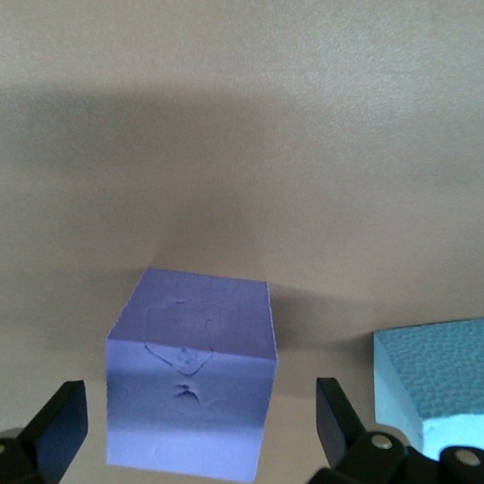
Sideways adjustment for the light blue block @ column 457, row 378? A rough figure will do. Right: 0.11 metres.
tool tip to the purple block @ column 190, row 368, in tool frame
A rough figure will do. Left: 0.00 metres, up: 0.02 metres, back: 0.03 metres.
